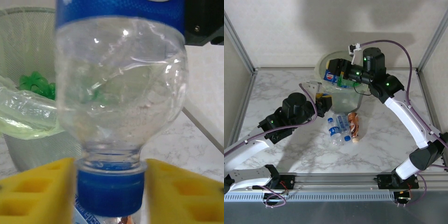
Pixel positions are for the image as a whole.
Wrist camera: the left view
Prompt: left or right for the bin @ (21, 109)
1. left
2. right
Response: 1

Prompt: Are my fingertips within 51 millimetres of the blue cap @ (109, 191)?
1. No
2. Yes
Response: 2

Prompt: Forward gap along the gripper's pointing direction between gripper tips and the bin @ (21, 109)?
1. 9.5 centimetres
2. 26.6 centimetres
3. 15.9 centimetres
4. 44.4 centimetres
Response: 1

